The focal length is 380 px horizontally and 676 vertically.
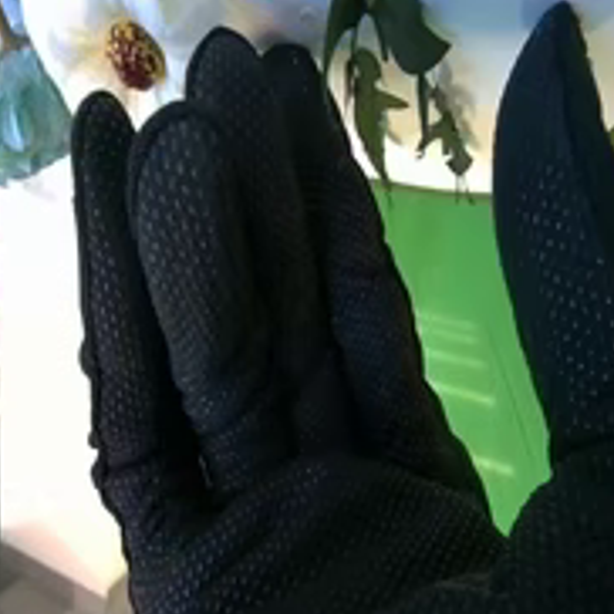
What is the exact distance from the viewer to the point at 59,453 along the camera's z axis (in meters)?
2.762

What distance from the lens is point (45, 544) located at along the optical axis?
2827 millimetres

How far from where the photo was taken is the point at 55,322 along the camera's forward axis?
2.712 meters

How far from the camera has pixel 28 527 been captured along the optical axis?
285.4cm

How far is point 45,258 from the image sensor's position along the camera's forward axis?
270.5cm

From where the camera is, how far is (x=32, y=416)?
2.793 metres

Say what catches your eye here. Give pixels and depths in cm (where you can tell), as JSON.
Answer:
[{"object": "pale blue bloom", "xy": [11, 109], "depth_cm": 12.4}, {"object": "green leafy sprig", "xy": [393, 52]}]

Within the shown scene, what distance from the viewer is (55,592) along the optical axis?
2874mm
